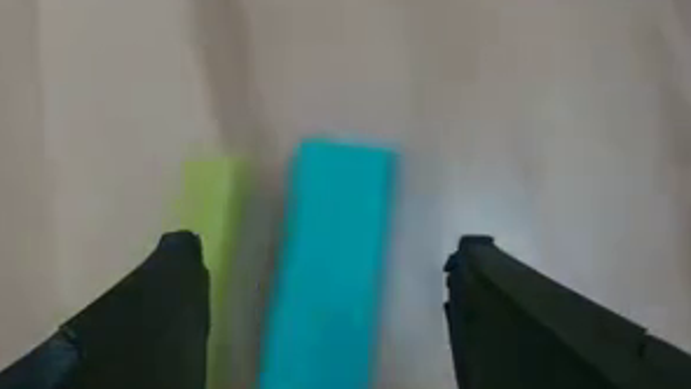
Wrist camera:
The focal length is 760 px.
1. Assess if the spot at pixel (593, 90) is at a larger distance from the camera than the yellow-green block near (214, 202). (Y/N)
Y
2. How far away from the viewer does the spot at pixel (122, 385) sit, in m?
0.064
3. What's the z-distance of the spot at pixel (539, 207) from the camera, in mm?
195
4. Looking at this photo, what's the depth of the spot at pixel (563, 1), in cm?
20.7
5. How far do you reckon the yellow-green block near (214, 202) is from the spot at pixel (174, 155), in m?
0.027
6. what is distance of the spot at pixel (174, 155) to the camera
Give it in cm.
19.1
